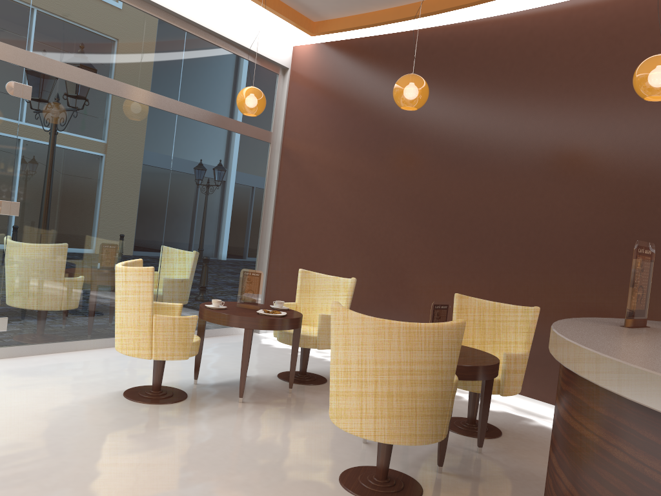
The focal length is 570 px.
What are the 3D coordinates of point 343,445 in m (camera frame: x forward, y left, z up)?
(3.79, -0.08, -1.31)

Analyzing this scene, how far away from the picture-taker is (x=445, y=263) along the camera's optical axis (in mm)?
6042

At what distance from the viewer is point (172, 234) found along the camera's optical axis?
6308mm

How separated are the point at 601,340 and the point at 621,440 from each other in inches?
18.2

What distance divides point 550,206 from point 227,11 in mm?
4133

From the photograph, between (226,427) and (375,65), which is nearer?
(226,427)

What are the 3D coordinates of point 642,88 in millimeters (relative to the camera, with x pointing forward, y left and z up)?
(3688, -2011, 1025)

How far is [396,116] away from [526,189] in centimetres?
181

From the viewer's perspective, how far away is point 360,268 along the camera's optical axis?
6717mm

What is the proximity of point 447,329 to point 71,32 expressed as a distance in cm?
438

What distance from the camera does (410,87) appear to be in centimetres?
460

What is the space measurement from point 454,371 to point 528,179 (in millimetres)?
3062

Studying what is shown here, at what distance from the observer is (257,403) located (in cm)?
450

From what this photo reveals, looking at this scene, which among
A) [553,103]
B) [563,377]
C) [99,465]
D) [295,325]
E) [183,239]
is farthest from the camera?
[183,239]

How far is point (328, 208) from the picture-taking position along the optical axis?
7.04 m

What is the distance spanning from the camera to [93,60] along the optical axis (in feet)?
17.5

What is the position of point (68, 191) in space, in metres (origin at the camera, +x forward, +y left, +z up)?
(5.29, 2.42, 0.52)

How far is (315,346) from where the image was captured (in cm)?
519

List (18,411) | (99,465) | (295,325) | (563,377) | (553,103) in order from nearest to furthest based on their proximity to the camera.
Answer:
1. (563,377)
2. (99,465)
3. (18,411)
4. (295,325)
5. (553,103)

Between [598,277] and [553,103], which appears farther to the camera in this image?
[553,103]

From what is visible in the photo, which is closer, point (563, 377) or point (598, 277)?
point (563, 377)

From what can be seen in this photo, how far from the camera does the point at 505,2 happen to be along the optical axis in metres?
5.67

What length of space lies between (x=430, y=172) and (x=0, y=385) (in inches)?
175
